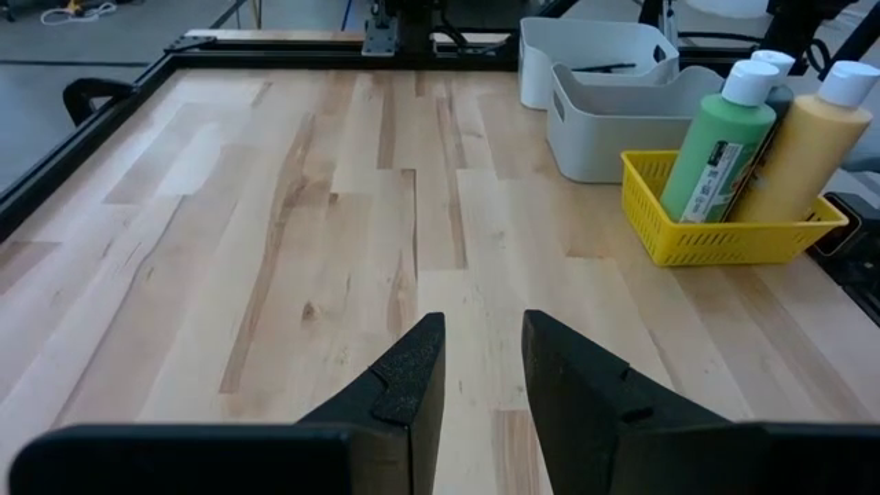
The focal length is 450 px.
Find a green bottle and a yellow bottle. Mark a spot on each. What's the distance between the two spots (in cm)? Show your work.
Green bottle: at (715, 145), depth ~ 31.4 cm
Yellow bottle: at (806, 145), depth ~ 32.1 cm
Difference across the image ~ 7.1 cm
Depth difference = 32.1 - 31.4 = 0.7 cm
Distance = sqrt(difference across the image**2 + depth difference**2) = sqrt(7.1**2 + 0.7**2) = 7.1 cm
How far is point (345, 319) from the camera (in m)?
0.34
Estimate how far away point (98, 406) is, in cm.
28.2
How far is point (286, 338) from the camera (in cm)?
32.5
